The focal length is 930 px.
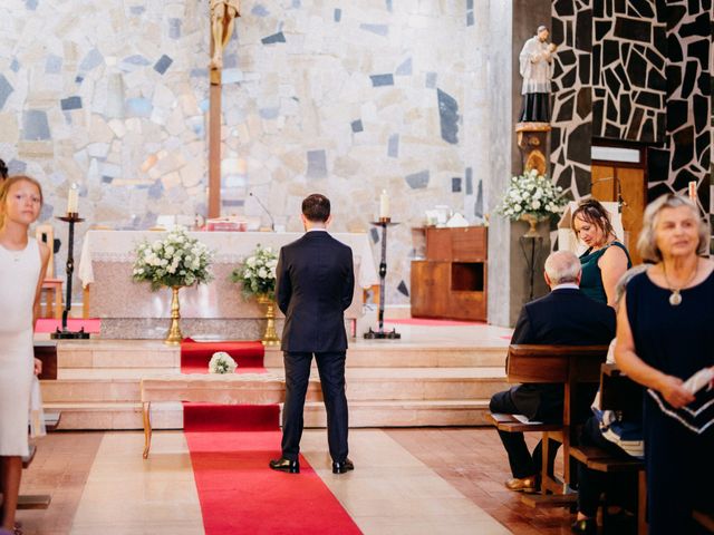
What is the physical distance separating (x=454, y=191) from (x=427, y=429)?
20.8 ft

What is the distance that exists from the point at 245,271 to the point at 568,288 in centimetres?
415

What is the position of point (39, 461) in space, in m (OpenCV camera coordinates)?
(-2.03, 1.25, 5.97)

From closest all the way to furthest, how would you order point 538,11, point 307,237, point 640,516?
1. point 640,516
2. point 307,237
3. point 538,11

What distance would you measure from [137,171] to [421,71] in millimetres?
4150

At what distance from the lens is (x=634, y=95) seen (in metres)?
12.6

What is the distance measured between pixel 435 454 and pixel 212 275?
3047 millimetres

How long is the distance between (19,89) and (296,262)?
25.1ft

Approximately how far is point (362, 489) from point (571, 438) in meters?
1.24

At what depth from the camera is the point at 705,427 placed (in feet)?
10.9

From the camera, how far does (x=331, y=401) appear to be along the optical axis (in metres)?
5.74

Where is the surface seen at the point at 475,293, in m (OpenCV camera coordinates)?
(1.51, 0.33, 11.88)

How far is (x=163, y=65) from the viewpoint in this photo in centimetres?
1221

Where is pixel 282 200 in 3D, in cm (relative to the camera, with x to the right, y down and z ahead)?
(-100, -91, 1253)

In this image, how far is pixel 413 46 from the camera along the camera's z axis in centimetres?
1309

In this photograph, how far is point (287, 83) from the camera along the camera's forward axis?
1257cm

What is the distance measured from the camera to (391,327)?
35.5ft

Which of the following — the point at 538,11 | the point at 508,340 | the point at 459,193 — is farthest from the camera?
the point at 459,193

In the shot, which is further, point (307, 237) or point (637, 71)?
point (637, 71)

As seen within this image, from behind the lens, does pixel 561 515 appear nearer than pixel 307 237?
Yes

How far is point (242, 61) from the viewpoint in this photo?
1245 cm

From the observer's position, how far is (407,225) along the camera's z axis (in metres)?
13.0

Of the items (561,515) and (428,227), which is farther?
(428,227)
